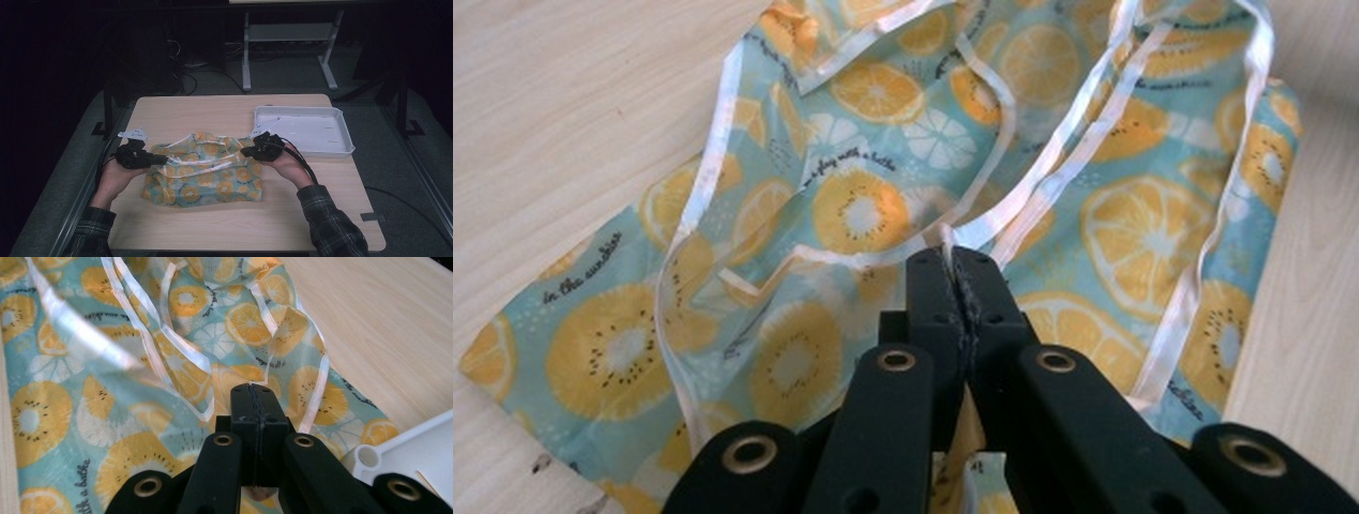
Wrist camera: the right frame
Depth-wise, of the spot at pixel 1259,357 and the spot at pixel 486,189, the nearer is the spot at pixel 486,189.
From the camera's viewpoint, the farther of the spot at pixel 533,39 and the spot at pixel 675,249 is the spot at pixel 533,39.
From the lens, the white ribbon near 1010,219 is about eighteen centimetres away.
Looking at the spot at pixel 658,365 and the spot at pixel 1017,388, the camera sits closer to the spot at pixel 1017,388.
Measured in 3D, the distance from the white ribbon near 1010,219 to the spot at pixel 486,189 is twenty-two centimetres.
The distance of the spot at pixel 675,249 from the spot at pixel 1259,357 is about twenty-eight centimetres.
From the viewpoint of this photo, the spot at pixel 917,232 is twenty-two centimetres away.
